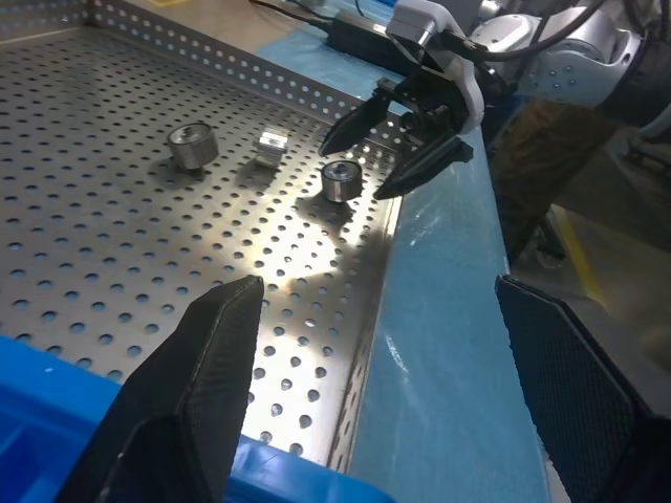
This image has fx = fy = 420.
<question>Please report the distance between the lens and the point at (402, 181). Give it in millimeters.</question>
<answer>296</answer>
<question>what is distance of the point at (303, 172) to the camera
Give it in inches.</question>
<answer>14.0</answer>
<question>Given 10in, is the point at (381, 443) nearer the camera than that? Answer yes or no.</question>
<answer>yes</answer>
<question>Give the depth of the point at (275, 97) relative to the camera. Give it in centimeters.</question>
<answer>44.0</answer>
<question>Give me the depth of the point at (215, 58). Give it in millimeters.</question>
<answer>441</answer>
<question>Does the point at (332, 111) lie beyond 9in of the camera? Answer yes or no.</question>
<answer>yes</answer>
